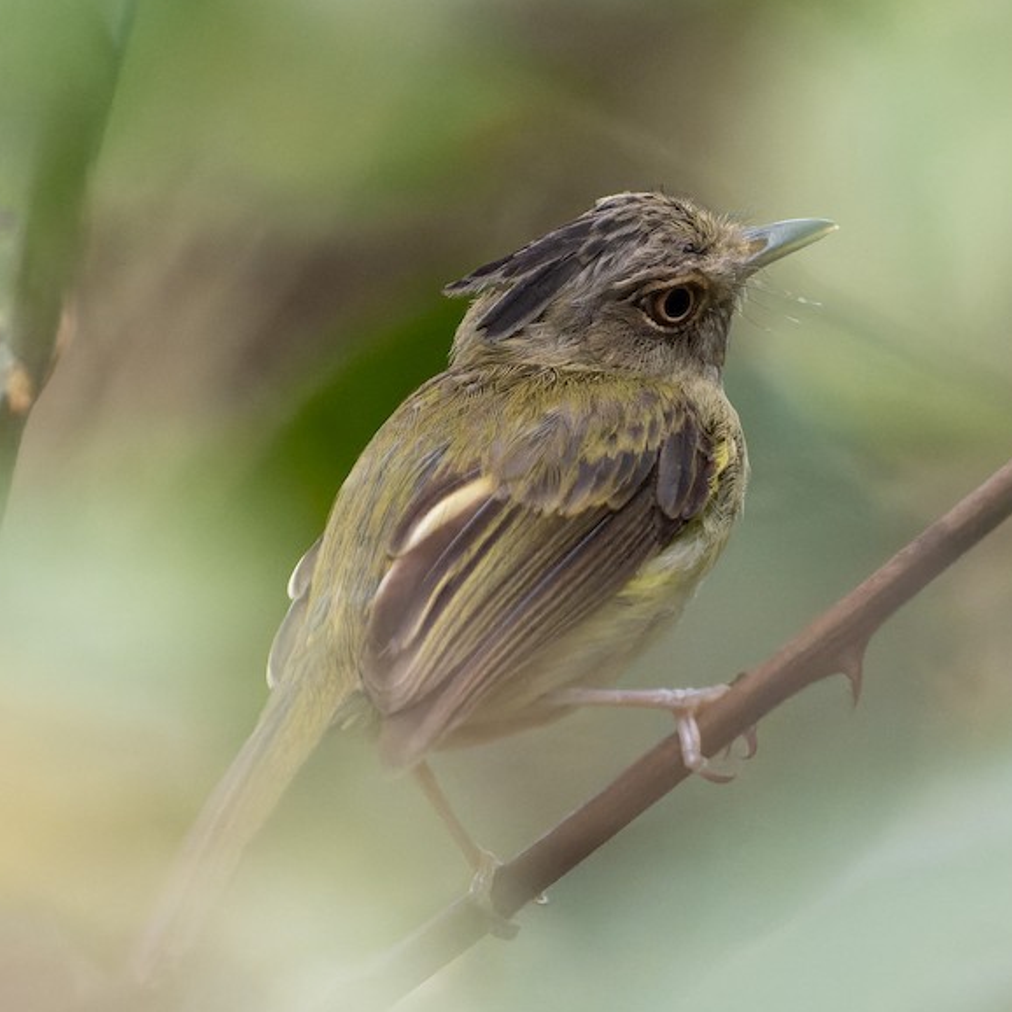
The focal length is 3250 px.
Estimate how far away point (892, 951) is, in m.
0.20
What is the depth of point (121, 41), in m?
0.26
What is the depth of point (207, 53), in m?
0.26
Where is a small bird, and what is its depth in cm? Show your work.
Position in the image: (519, 515)
Edge pixels: (153, 969), (732, 224)
Size in pixels = sqrt((732 - 153)^2 + (969 - 224)^2) = 944 px
Physical size: about 8.5 cm
Depth = focal length * physical size / size in pixels = 3250 * 8.5 / 944 = 29.3 cm
